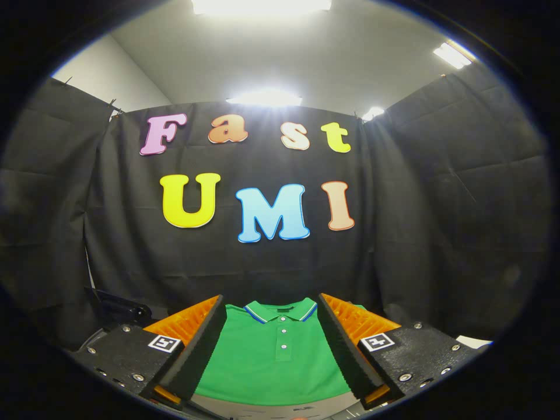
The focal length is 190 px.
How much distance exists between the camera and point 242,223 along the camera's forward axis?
36.28 inches

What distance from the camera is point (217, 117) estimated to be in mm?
988

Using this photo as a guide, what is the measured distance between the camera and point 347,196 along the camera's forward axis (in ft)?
3.216

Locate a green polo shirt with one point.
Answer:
[273,356]

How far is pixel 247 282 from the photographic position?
85.6cm

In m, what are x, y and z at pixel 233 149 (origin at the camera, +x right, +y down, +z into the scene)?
(-0.250, -0.383, 0.974)

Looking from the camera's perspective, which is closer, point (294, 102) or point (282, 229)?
point (282, 229)

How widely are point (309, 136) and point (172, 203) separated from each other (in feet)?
2.871

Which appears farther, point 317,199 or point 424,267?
point 317,199

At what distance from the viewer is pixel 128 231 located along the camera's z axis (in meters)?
0.734

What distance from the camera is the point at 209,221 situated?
890mm

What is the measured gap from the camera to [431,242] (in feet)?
2.113

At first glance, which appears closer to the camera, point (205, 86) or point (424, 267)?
point (424, 267)

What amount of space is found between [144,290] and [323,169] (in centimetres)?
120.1

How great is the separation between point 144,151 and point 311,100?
231.1cm

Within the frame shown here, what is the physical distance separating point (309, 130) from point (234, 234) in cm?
82.0

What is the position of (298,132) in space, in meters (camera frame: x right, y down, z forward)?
(0.114, -0.534, 1.053)

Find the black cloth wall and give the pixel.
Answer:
[451, 233]

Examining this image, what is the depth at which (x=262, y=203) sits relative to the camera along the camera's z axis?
0.939m
